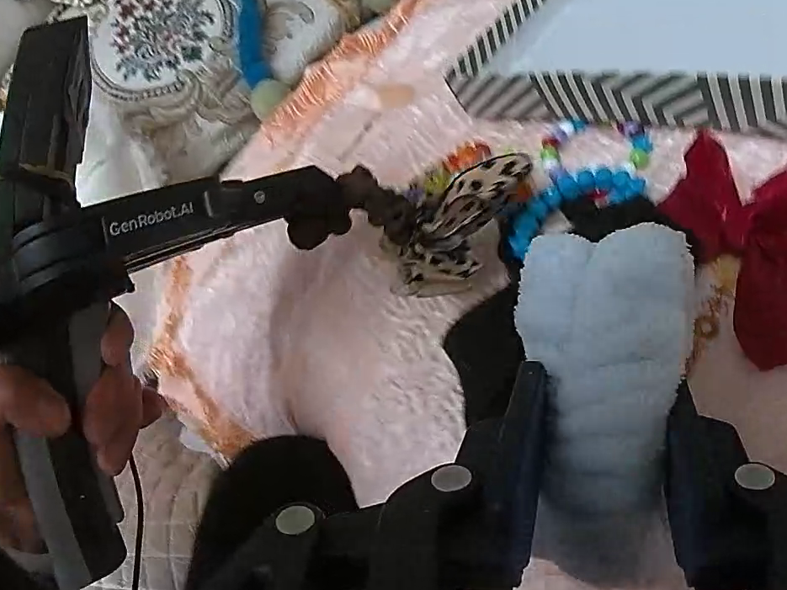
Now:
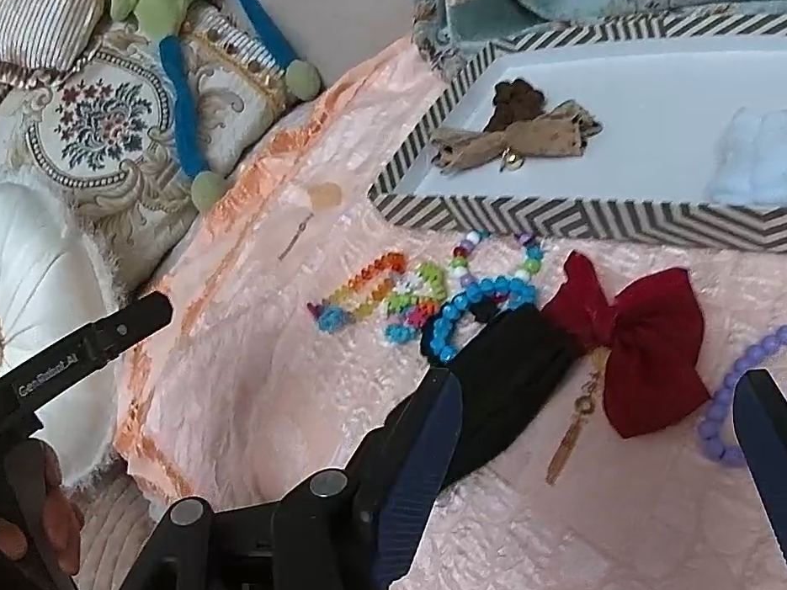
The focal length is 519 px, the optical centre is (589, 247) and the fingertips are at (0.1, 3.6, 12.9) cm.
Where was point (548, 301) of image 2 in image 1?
[662, 200]
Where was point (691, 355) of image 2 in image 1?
out of view
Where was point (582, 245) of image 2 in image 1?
[706, 131]
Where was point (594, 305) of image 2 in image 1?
[724, 202]
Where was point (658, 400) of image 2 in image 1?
out of view
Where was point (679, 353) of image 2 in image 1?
out of view
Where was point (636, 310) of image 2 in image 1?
[781, 209]
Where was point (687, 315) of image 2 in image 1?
out of view
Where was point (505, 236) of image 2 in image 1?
[606, 125]
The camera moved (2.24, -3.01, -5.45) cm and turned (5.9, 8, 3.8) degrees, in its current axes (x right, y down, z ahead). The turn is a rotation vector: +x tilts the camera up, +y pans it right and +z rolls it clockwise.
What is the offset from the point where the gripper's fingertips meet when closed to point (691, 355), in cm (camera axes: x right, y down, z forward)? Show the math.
Match in image 1: out of view, so can't triangulate
Depth by eye ≈ 23.4 cm
Right of the camera ≈ 4.7 cm
Down from the camera ≈ 5.0 cm
From the fingertips = (right, down, depth) - fingertips = (4.7, 5.0, 23.4) - (0.1, 3.6, 12.9) = (4.6, 1.4, 10.5) cm
Is that point where the fingertips would close? no
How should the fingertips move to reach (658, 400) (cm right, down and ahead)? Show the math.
Match in image 1: out of view, so can't triangulate
Depth by eye ≈ 22.4 cm
Right of the camera ≈ 3.1 cm
Down from the camera ≈ 6.8 cm
From the fingertips = (right, down, depth) - fingertips = (3.1, 6.8, 22.4) - (0.1, 3.6, 12.9) = (3.0, 3.2, 9.5) cm
Is that point where the fingertips would close? no
